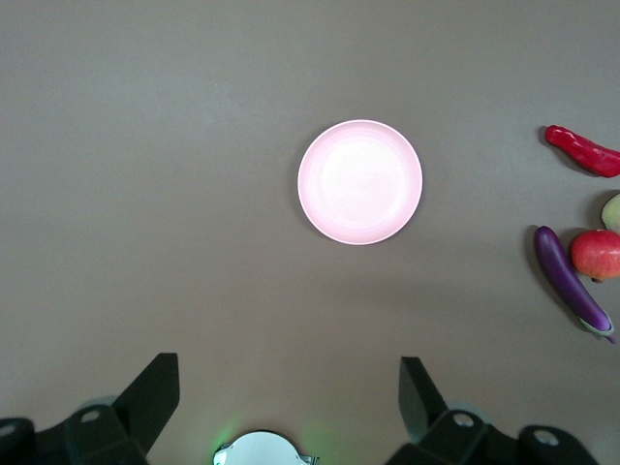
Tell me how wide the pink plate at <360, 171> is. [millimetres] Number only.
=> 199
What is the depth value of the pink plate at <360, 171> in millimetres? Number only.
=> 613
